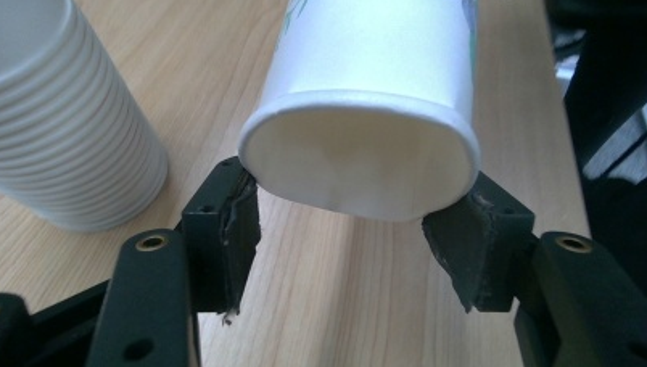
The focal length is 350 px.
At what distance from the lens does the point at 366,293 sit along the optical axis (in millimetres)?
173

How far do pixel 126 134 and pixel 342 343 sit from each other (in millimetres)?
139

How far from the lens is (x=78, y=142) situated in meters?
0.138

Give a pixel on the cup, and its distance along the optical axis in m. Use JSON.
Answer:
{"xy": [366, 97], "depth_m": 0.063}

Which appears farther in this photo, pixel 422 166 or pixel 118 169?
pixel 118 169

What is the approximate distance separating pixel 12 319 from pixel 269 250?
0.130m

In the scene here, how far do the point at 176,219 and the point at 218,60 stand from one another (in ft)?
0.421

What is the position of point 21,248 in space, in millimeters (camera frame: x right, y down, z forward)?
(-157, 34, 179)

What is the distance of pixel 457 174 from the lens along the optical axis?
77 millimetres

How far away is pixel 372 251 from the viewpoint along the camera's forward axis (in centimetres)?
18.5

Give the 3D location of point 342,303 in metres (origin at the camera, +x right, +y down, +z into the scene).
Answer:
(0.009, 0.059, 0.170)

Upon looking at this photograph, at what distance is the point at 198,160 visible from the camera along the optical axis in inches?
8.26

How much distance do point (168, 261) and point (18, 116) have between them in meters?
0.096

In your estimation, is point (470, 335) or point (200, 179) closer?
point (470, 335)

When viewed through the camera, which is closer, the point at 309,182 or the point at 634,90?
the point at 309,182

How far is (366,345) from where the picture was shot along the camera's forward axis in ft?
0.529

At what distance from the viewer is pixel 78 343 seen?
64 millimetres

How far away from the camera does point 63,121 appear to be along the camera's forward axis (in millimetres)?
129
